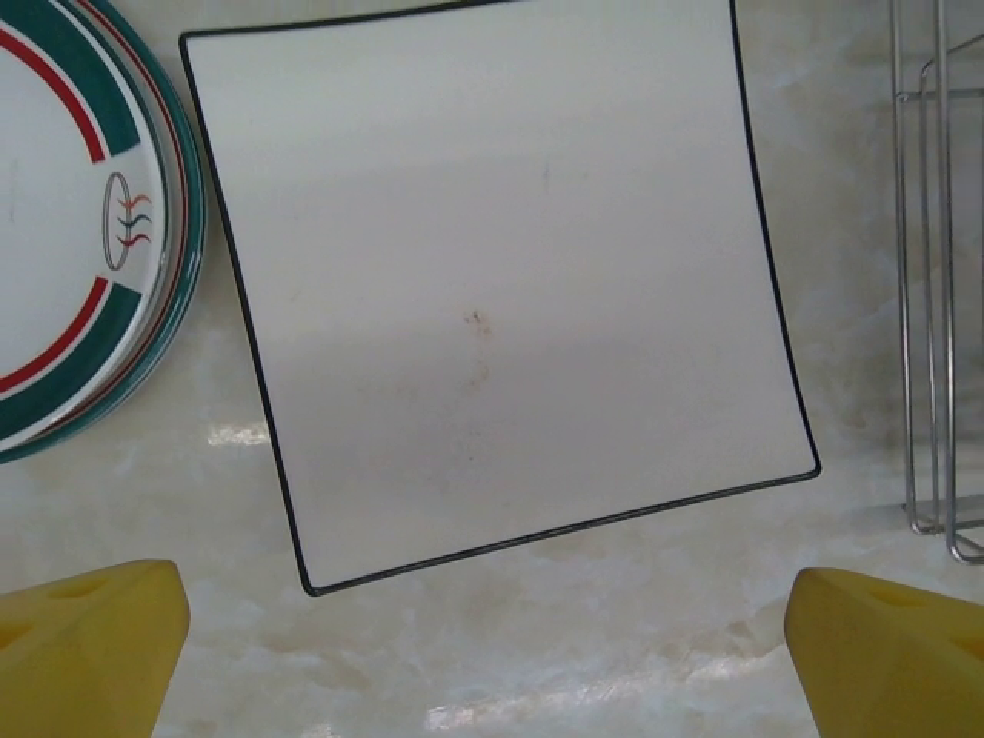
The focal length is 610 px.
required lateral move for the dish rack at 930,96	right
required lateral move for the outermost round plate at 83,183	left
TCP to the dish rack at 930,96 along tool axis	24.8 centimetres
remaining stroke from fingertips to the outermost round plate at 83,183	15.7 centimetres
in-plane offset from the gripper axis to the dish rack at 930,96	right 21.2 centimetres, then up 6.6 centimetres
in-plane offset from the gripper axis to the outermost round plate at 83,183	left 14.8 centimetres, then up 3.8 centimetres
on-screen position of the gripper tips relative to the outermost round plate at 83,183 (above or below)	below
